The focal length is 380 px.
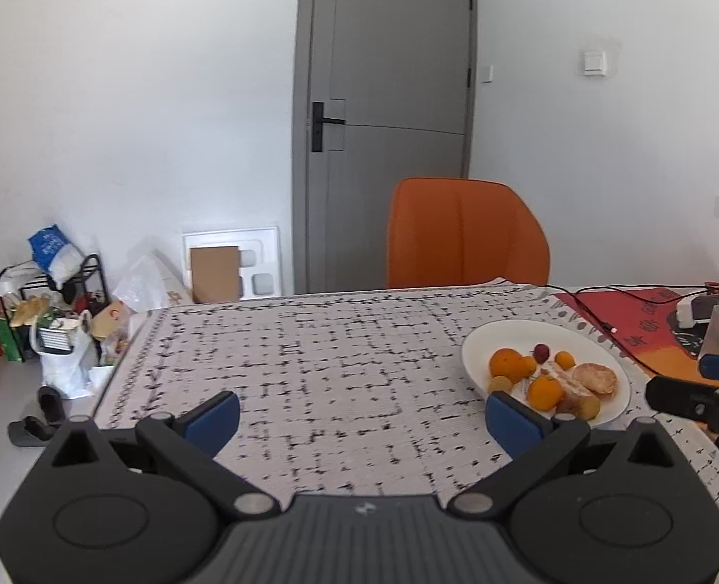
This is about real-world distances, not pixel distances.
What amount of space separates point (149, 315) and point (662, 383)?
0.631 metres

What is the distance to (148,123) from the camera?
1.395m

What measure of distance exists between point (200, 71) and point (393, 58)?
0.891m

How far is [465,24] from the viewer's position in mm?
1504

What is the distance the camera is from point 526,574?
0.126ft

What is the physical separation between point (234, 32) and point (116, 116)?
0.660 m

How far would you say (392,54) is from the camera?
151.3 cm

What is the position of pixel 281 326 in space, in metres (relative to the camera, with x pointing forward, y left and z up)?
(0.505, 0.108, -0.047)

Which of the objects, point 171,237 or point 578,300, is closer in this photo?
point 578,300

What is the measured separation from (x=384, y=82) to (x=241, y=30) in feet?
2.349

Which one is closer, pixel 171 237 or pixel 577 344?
pixel 577 344

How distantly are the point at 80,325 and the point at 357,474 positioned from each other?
5.045 feet

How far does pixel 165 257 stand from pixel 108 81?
3.098 feet

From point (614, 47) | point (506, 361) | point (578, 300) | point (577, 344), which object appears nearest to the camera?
point (506, 361)

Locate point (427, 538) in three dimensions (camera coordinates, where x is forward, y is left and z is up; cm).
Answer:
(4.9, -1.1, -3.9)

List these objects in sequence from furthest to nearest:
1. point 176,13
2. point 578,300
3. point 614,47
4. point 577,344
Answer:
point 176,13 > point 614,47 > point 578,300 > point 577,344

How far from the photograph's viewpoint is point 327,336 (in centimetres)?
48.4

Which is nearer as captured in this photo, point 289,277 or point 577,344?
point 577,344

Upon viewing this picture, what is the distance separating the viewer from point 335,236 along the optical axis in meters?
1.813

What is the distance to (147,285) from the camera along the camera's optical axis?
4.835ft

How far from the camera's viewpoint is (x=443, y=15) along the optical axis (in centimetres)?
146.6

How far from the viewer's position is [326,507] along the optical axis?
0.186ft

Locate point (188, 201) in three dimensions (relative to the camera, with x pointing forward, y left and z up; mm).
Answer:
(1593, 801, 429)
